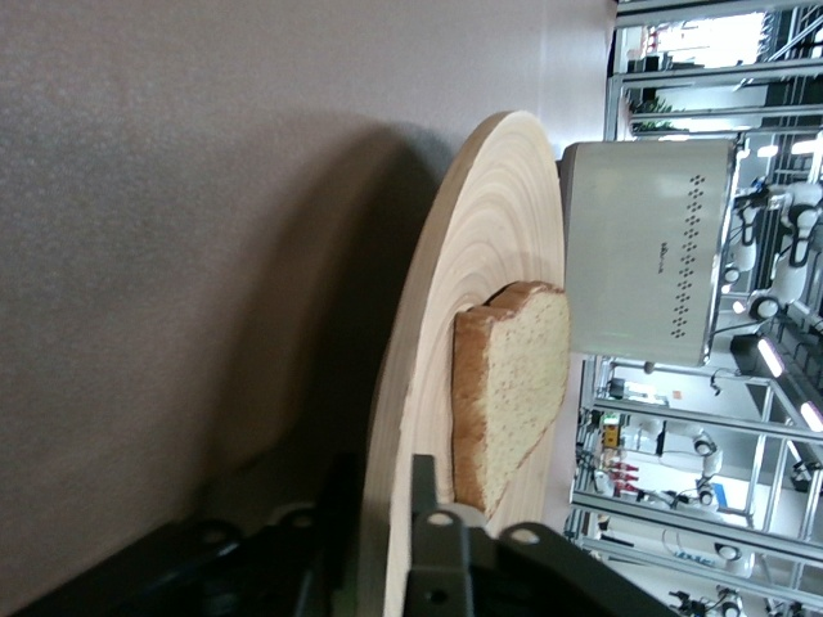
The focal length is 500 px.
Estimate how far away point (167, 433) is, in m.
0.11
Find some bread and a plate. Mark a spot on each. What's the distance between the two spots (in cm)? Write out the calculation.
Bread: pixel (515, 387), depth ~ 27.7 cm
Plate: pixel (484, 282), depth ~ 26.3 cm
Difference in the image plane ~ 6.1 cm
Depth difference = 27.7 - 26.3 = 1.4 cm
Total distance = sqrt(difference in the image plane**2 + depth difference**2) = sqrt(6.1**2 + 1.4**2) = 6.3 cm
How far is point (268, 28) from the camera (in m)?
0.12
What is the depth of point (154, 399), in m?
0.10
